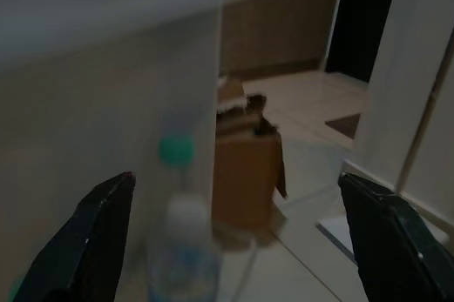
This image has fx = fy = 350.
So how far away from us is the green cap at column 176, row 149 in this picture in mm? No need to be exact.
299 millimeters

How much is the width of the green cap at column 176, row 149 in mm? No need to be exact.
29 millimeters

How far off is the brown cardboard box from whoever took this picture in mm? No need to be exact.
847 millimeters

Quick check: how far is the brown cardboard box at column 248, row 151 from the green cap at column 176, row 149 in mm? No need to be exact.
561 millimeters

